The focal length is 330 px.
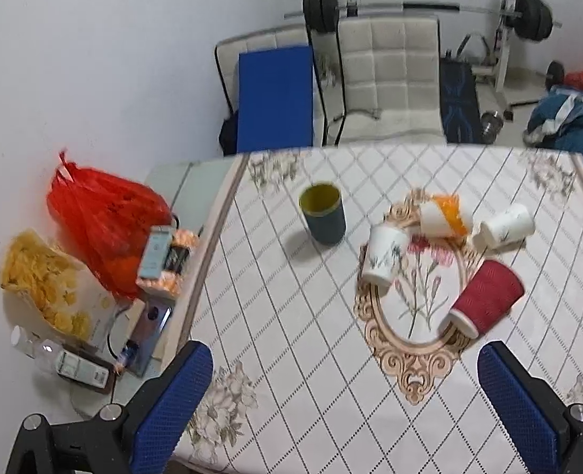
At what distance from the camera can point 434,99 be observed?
1133 mm

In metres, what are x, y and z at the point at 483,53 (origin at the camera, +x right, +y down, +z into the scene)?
(1.290, -1.327, 1.717)

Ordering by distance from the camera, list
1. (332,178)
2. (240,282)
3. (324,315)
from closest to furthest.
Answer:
(324,315)
(240,282)
(332,178)

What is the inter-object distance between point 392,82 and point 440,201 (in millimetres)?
858

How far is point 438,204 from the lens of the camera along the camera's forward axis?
0.498 metres

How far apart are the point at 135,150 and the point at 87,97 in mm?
228

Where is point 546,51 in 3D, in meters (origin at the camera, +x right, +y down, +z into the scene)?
(1.798, -1.426, 1.538)

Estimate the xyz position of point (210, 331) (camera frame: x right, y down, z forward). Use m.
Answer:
(-0.149, 0.166, 0.551)

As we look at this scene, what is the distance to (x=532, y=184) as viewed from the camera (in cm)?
54.1

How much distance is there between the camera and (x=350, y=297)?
0.520 metres

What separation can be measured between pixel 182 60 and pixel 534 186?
1107mm

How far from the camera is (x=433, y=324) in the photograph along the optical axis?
456 millimetres

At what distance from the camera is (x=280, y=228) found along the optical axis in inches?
25.04

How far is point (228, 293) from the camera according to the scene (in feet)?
1.919

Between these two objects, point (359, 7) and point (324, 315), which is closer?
point (324, 315)

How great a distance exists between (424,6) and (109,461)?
2.058m

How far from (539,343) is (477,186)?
1.108ft

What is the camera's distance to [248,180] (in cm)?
73.8

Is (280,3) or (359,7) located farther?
(280,3)

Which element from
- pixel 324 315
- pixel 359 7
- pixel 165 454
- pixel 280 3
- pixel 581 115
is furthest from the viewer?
pixel 280 3

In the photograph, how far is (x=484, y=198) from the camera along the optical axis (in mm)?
555

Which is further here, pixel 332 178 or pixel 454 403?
pixel 332 178

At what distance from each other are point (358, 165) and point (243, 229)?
279 mm
